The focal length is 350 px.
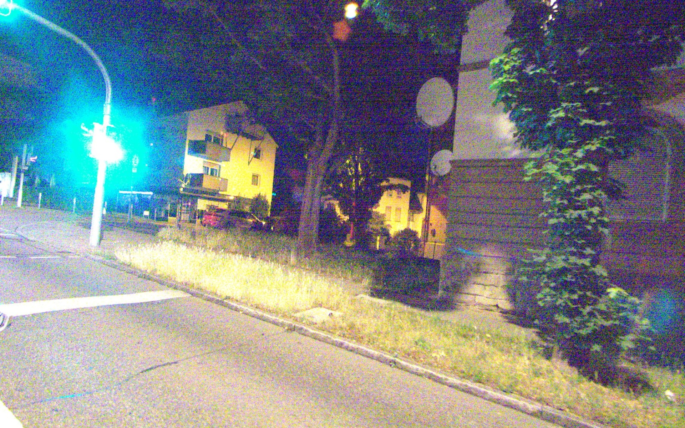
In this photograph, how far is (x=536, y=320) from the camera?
21.7ft

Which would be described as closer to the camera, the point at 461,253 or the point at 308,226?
the point at 461,253

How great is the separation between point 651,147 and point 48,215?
21.7 metres

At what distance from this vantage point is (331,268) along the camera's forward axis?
10.2 metres

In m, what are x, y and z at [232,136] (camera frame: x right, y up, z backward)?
(-10.61, 7.96, -33.51)

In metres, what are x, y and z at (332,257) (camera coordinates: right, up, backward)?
(-0.38, -1.09, -11.73)

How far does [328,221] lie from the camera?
21014mm

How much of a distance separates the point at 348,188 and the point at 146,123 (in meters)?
22.6

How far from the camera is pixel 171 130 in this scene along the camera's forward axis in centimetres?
3062

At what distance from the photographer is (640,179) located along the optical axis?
6.09 m

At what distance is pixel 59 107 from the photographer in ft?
76.1

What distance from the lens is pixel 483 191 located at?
722 centimetres

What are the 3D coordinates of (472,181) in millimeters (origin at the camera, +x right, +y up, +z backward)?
(2686, 855, -7351)

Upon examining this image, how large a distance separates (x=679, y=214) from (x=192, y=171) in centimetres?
3085

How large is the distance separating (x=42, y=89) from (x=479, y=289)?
90.3 ft

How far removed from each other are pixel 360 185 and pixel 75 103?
20232 millimetres

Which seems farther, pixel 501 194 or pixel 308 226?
pixel 308 226

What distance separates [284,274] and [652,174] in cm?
743

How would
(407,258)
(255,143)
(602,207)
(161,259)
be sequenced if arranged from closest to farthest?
1. (602,207)
2. (161,259)
3. (407,258)
4. (255,143)

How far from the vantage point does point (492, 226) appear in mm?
7102

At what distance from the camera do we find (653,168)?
600cm

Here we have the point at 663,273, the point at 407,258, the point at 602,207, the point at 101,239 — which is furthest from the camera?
the point at 407,258
